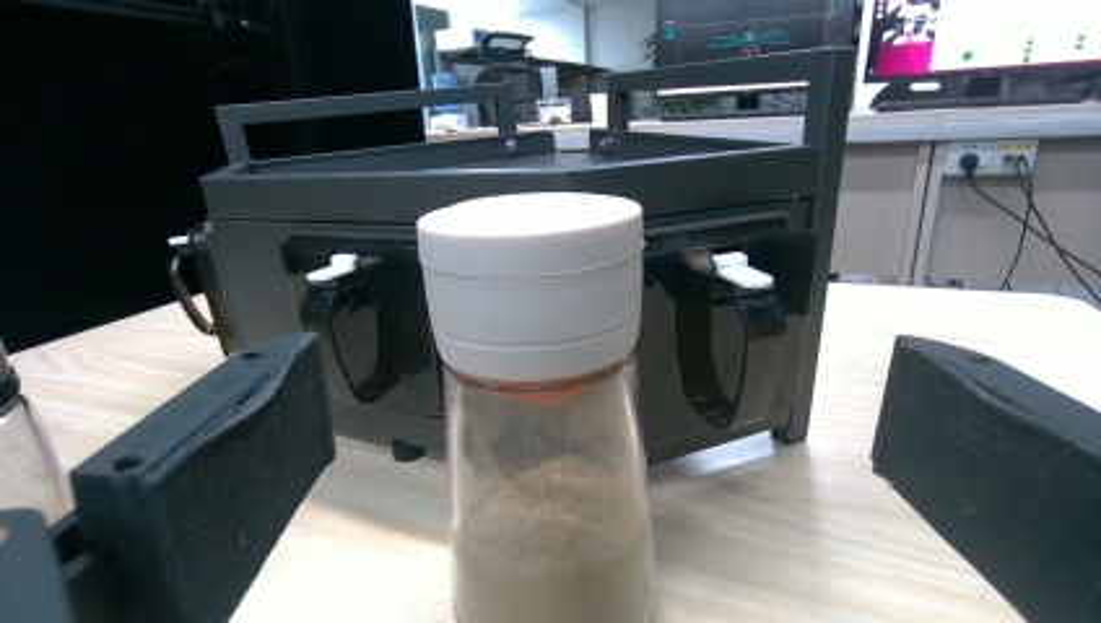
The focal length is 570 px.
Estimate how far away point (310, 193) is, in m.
0.233
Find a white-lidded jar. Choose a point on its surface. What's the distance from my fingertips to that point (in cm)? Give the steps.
Where the fingertips would meet: pixel (594, 344), depth ≈ 11.2 cm
White-lidded jar: pixel (528, 255), depth ≈ 11.5 cm
Forward = object depth - fingertip depth = 11.5 - 11.2 = 0.3 cm
Right of the fingertips ≈ -1.3 cm
Down from the fingertips ≈ -1.8 cm
Distance = √(forward² + right² + down²) = √(0.3² + (-1.3)² + (-1.8)²) = 2.2 cm
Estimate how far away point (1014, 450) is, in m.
0.066
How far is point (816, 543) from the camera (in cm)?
21.2
